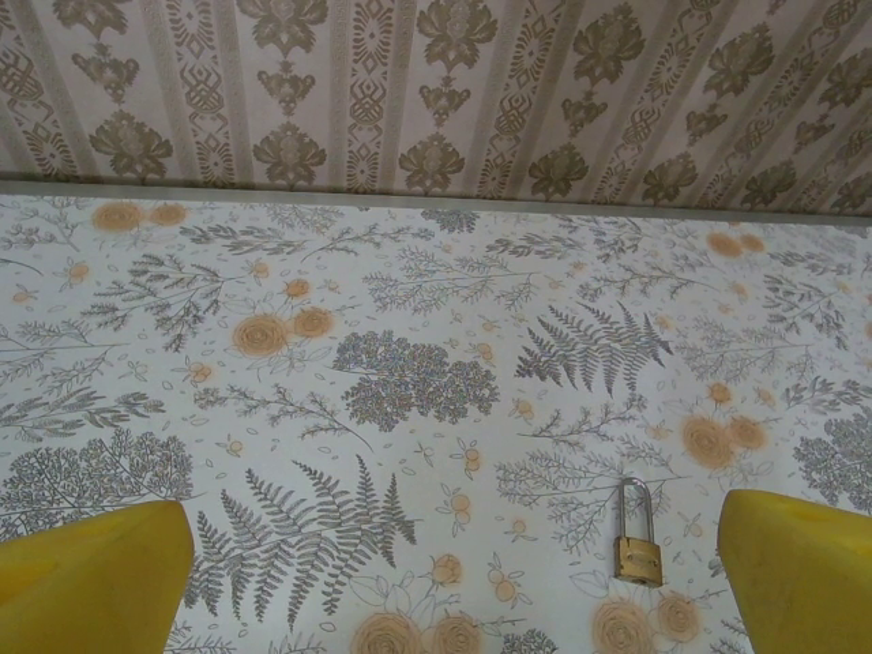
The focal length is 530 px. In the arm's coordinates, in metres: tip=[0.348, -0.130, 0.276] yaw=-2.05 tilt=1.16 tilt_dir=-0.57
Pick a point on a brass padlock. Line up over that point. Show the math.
Brass padlock: at (636, 557)
Where the gripper would land: below the image
Error right in the image ≈ 0.175 m
Error up in the image ≈ 0.073 m
Image right, in the arm's axes = (cos(yaw), sin(yaw)) = (cos(-2.05), sin(-2.05)) = (-0.461, -0.887)
Image up, in the arm's axes = (-sin(yaw), cos(yaw)) = (0.887, -0.461)
Move = error right · image right + error up · image up = 0.175 · (-0.461, -0.887) + 0.073 · (0.887, -0.461) = (-0.016, -0.189) m
New position = tip + move = (0.348, -0.130) + (-0.016, -0.189) = (0.332, -0.319) m
Length of the move = √((-0.016)² + (-0.189)²) = 0.190 m
Already lined up (within 0.02 m)? 0.190 ≥ 0.02, so no
